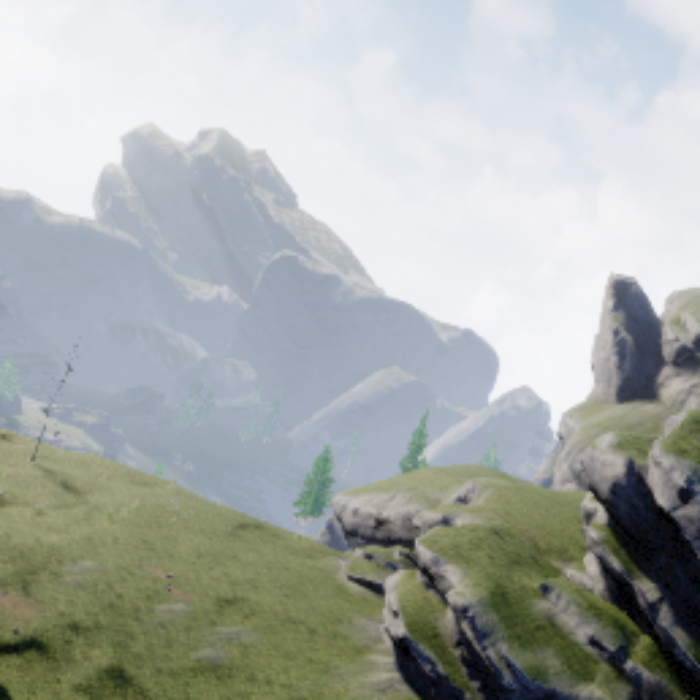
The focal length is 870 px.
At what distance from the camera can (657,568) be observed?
36776 mm

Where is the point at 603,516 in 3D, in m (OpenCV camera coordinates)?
(12.34, 8.27, 41.06)

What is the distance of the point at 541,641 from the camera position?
3541cm

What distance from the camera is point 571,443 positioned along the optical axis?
67.7 meters

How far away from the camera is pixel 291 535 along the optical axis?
55.7m

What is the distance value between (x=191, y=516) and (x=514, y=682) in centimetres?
2427

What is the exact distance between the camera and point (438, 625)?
37.7 metres

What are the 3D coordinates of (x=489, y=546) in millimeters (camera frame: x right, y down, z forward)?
(6916, 9826, 41577)

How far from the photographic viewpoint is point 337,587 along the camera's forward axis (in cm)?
4702

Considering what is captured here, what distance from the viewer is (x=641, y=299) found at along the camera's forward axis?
77.4 meters

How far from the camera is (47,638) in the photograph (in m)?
33.6

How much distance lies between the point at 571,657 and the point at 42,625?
21.4 metres

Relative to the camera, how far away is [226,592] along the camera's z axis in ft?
136

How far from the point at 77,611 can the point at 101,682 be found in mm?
4270

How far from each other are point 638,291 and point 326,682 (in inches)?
2095

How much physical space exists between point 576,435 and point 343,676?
1498 inches

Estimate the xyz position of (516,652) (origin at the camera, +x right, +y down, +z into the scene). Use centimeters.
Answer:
(696, 1266, 3477)

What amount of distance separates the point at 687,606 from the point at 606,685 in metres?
5.14
